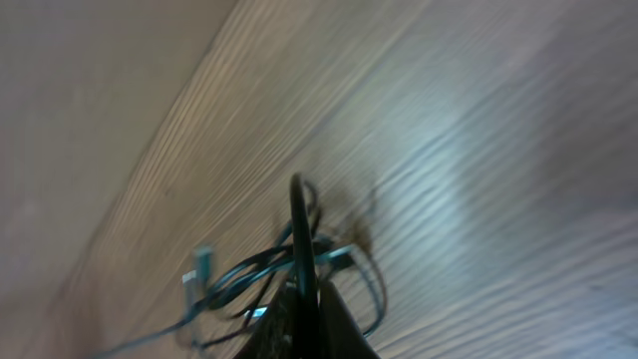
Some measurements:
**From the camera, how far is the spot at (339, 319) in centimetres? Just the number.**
6.8

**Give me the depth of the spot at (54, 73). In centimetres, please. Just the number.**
29.5

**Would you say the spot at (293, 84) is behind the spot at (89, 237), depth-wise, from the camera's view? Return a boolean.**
false

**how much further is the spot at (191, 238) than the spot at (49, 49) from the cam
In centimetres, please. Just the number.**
15.5

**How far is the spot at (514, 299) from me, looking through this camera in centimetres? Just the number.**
26.0

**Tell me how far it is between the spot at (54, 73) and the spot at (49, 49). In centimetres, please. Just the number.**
2.6

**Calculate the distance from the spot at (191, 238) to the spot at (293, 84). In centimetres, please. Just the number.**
24.8

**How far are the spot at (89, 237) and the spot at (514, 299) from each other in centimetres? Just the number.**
61.4

